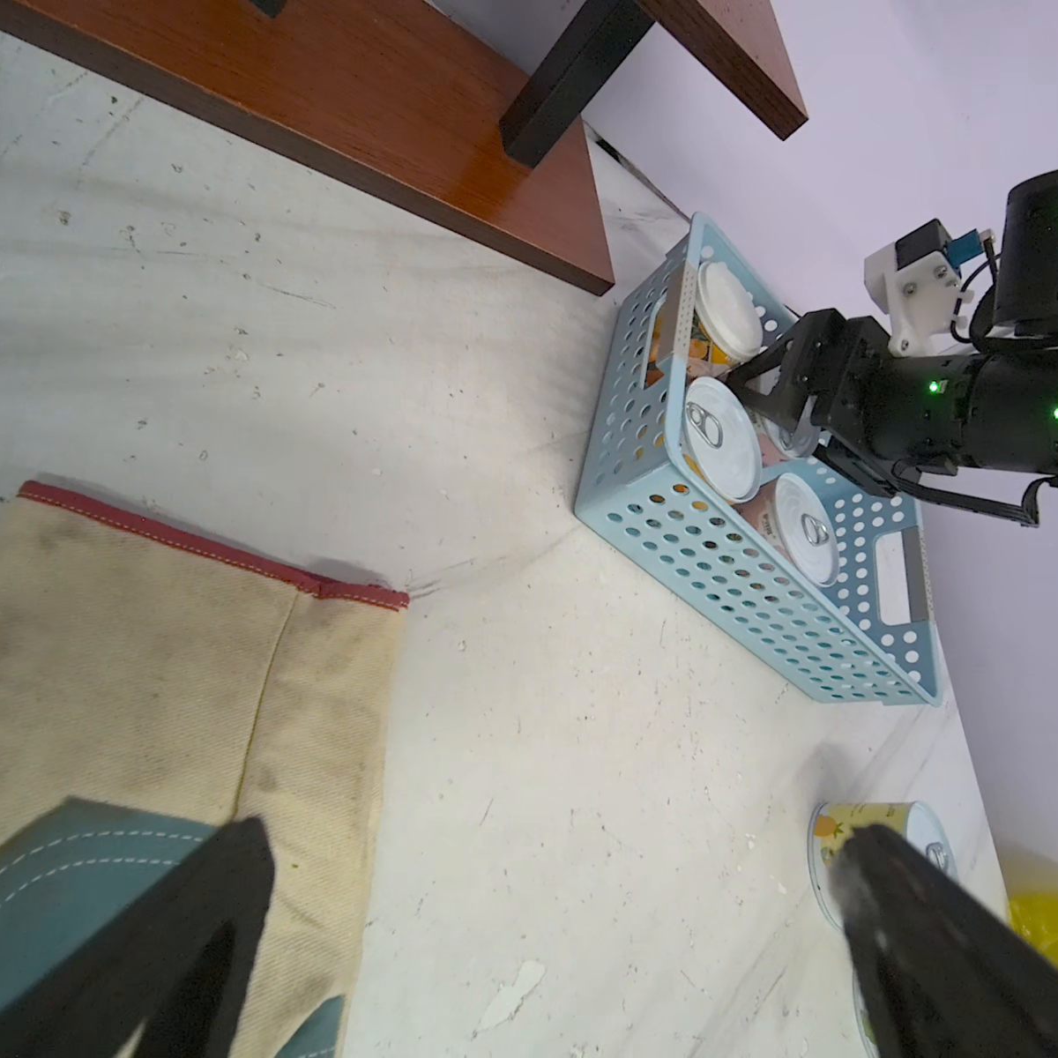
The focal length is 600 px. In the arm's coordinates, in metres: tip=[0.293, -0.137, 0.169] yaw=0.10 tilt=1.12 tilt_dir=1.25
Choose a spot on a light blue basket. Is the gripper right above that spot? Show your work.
Light blue basket: at (650, 504)
Spot straight below the gripper: (265, 862)
Offset right in the image ≈ 0.141 m
Offset up in the image ≈ 0.155 m
Image right, in the arm's axes = (cos(yaw), sin(yaw)) = (cos(0.10), sin(0.10)) = (0.995, 0.100)
Image up, in the arm's axes = (-sin(yaw), cos(yaw)) = (-0.100, 0.995)
Move = offset right · image right + offset up · image up = 0.141 · (0.995, 0.100) + 0.155 · (-0.100, 0.995) = (0.125, 0.168) m
Target = tip + move = (0.293, -0.137) + (0.125, 0.168) = (0.418, 0.031) m
Length of the move = √(0.125² + 0.168²) = 0.209 m
Lined up (within 0.02 m)? 0.209 ≥ 0.02, so no
